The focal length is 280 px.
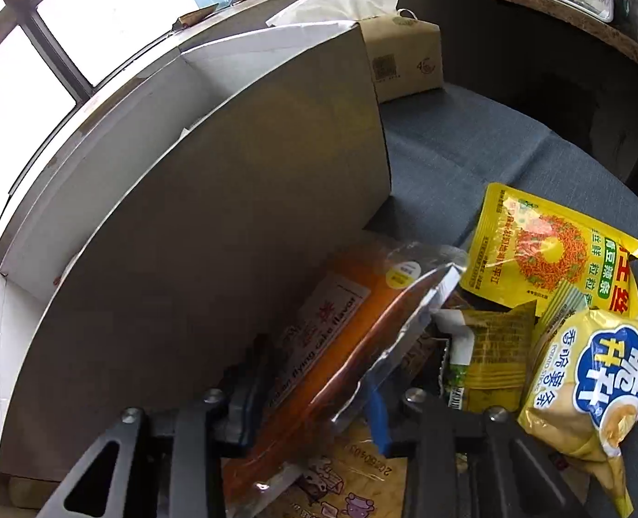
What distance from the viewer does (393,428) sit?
0.219ft

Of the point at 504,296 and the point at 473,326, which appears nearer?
the point at 473,326

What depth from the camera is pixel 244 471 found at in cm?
9.5

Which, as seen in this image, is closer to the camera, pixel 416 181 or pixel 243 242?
pixel 243 242

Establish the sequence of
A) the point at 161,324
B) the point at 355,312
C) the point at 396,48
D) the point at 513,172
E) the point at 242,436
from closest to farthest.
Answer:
1. the point at 242,436
2. the point at 161,324
3. the point at 355,312
4. the point at 513,172
5. the point at 396,48

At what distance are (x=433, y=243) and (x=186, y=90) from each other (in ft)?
0.83

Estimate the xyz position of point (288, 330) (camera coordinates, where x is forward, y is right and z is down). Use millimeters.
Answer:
(142, -16, 36)

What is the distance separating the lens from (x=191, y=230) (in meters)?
0.09

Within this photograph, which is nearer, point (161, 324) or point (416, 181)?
point (161, 324)

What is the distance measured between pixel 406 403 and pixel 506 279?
10.3 centimetres

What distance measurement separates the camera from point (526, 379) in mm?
87

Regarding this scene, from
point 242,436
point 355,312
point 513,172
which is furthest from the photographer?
point 513,172

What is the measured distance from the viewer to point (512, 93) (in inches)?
20.89

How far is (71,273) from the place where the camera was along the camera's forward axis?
0.195 feet

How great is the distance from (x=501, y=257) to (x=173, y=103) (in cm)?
29.3

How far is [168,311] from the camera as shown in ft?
0.31

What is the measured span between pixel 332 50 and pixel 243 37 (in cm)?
9.7

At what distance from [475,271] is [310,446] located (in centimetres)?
12.5

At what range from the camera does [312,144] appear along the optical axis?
0.359 feet

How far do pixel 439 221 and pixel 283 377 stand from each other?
0.13 m

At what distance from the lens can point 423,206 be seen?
17.9cm

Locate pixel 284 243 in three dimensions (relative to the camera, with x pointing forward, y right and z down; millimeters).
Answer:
(128, -16, -7)

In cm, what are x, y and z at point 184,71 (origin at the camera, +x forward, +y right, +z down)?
(20.3, -12.6, -18.0)
